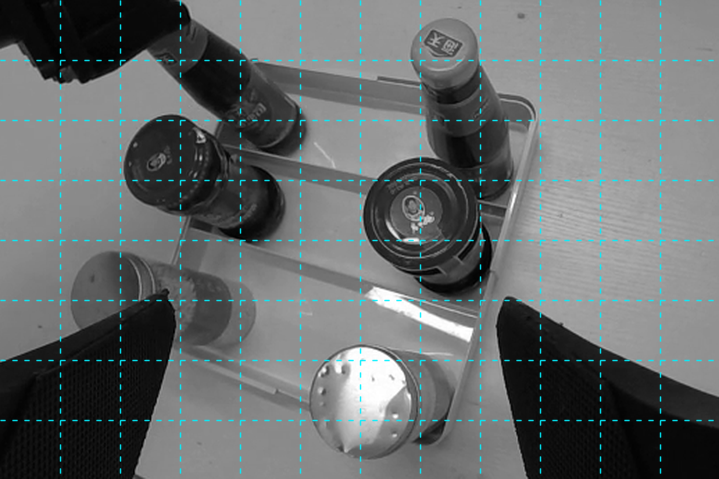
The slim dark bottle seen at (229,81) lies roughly 30.1 cm from the fingertips.
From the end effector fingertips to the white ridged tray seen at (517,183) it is 27.9 cm.
